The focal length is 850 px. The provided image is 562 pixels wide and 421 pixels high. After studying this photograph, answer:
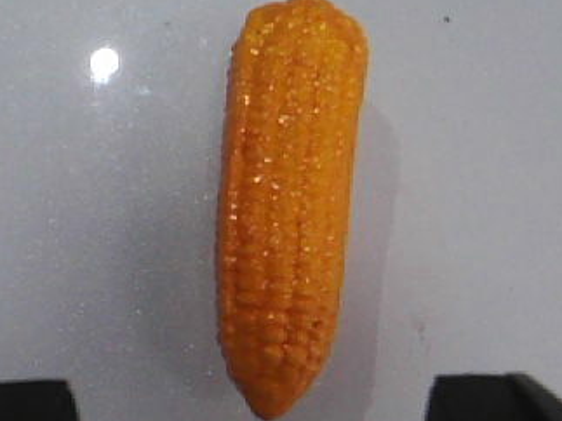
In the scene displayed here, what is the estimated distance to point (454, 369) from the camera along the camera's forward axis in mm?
282

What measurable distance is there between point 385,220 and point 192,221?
67 mm

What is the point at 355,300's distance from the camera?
290 millimetres

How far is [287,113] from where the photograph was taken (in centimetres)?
26.6

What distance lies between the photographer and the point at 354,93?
27.5 centimetres

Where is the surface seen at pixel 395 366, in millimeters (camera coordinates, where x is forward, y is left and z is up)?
(283, -37, -51)

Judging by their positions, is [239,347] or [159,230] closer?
[239,347]

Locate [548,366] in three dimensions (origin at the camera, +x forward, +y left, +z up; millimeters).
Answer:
(282, -86, -50)

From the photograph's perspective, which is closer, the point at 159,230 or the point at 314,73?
the point at 314,73

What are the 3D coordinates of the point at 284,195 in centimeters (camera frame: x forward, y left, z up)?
(25.8, -0.1, 0.4)

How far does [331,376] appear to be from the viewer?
282mm

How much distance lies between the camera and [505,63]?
1.046ft

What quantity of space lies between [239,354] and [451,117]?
0.121 m

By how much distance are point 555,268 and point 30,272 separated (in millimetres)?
179

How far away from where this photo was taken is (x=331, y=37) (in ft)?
0.901

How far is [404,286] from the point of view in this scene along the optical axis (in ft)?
0.956

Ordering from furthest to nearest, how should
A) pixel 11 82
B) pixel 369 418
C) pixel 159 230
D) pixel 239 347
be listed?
pixel 11 82 > pixel 159 230 > pixel 369 418 > pixel 239 347

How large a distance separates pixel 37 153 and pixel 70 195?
0.022 meters

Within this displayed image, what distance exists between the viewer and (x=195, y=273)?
0.966 feet

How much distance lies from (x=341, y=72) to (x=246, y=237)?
0.203 feet

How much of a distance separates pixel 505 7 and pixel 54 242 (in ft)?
0.614

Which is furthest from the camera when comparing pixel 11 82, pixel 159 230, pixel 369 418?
pixel 11 82
